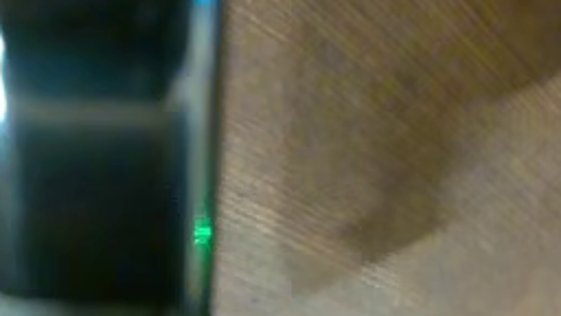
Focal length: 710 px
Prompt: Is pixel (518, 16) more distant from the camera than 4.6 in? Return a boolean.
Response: true

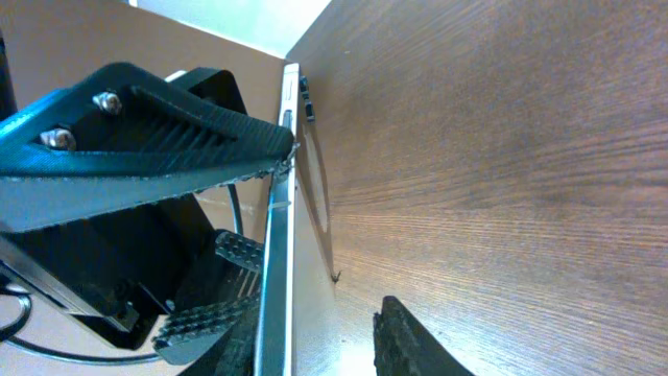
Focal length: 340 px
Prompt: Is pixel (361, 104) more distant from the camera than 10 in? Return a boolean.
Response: true

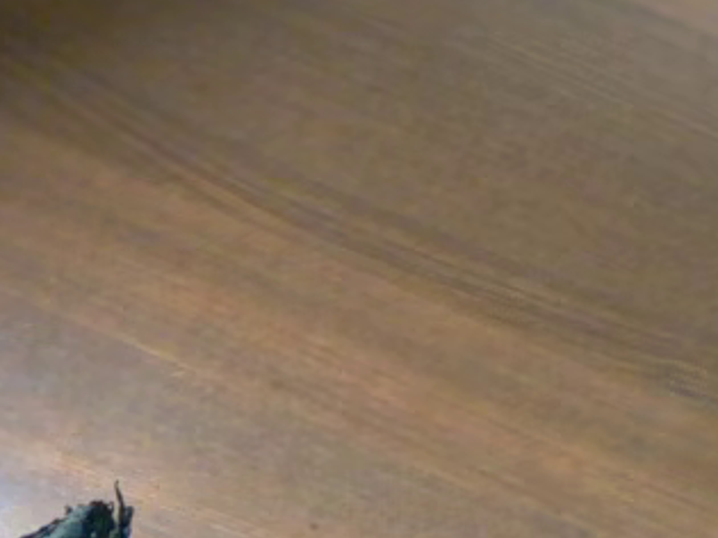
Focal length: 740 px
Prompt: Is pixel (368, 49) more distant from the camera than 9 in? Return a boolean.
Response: true

